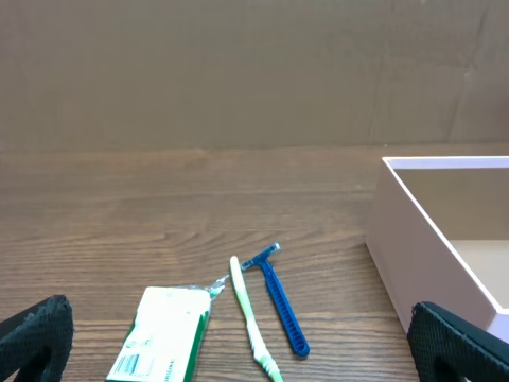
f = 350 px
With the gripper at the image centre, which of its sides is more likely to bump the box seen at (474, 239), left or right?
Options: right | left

right

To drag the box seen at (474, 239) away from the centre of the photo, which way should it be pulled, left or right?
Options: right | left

right

